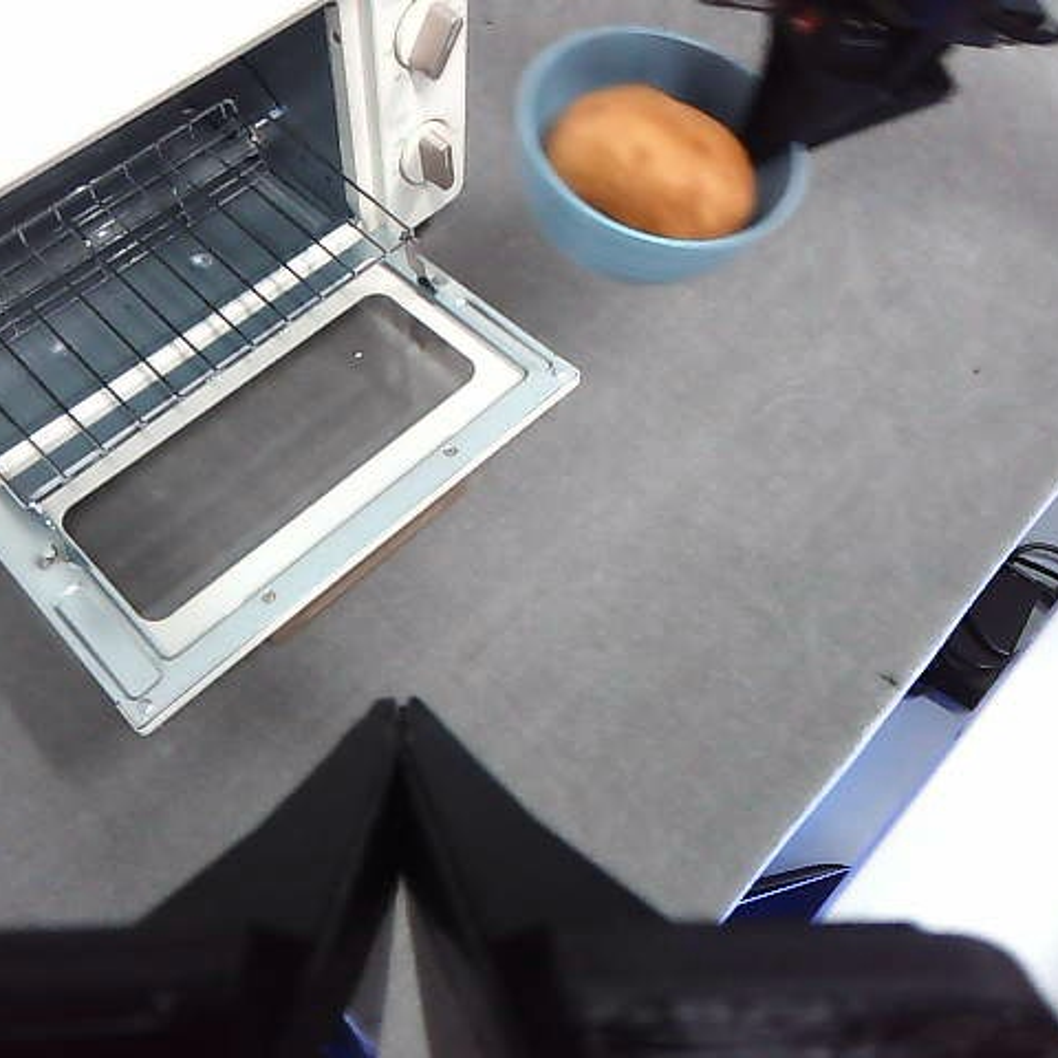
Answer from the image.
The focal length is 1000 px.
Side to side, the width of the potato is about 5.6 cm.
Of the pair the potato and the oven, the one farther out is the oven.
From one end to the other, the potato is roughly 9.3 cm.
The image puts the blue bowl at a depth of 45.6 cm.
